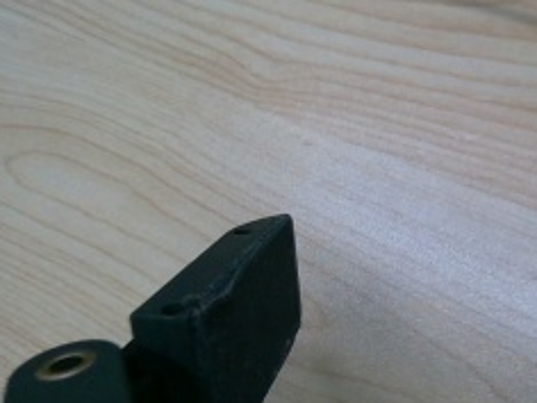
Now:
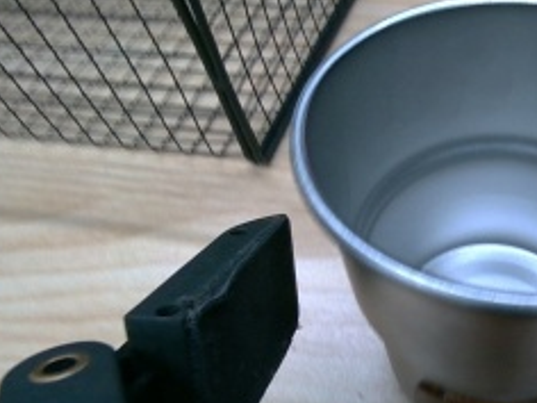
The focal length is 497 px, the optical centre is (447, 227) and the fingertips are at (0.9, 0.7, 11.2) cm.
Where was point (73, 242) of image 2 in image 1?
[520, 36]
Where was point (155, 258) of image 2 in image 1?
out of view
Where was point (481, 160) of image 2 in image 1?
out of view
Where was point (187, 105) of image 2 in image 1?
out of view
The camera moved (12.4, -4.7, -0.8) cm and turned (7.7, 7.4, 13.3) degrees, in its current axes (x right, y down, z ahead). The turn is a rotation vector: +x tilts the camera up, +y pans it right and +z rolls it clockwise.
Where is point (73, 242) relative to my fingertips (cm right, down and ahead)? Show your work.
Match in image 1: (520, 36)
Lens distortion: small
Corrected for the turn = (520, 36) rotated by (-7.7, -7.4, -13.3) degrees = (418, 106)
Parallax in x = 418 - 73 = 345 px
Pixels from centre = 418 - 447 = -29 px
Depth = (focal length * move right - pixels from centre * move ahead) / parallax = (497 * 12.4 - (-29) * (-0.8)) / 345 = (6162.8 - 23.2) / 345 = 6139.6 / 345 = 17.8 cm
Right of the camera = (x - centre x) * depth / focal length = (73 - 447) * 17.8 / 497 = -13.4 cm
Down from the camera = (y - centre y) * depth / focal length = (242 - 227) * 17.8 / 497 = 0.5 cm
Offset = (right, down, depth) - fingertips = (-13.4, 0.5, 17.8) - (0.9, 0.7, 11.2) = (-14.3, -0.2, 6.6) cm
Would closing now pinch that exact spot? no
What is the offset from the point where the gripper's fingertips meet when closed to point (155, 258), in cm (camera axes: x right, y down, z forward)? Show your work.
Match in image 1: out of view, so can't triangulate
Depth ≈ 17.0 cm
Right of the camera = (x - centre x) * depth / focal length = (155 - 447) * 17.0 / 497 = -10.0 cm
Down from the camera = (y - centre y) * depth / focal length = (258 - 227) * 17.0 / 497 = 1.1 cm
Offset = (right, down, depth) - fingertips = (-10.0, 1.1, 17.0) - (0.9, 0.7, 11.2) = (-10.9, 0.4, 5.8) cm
Would closing now pinch that exact spot? no
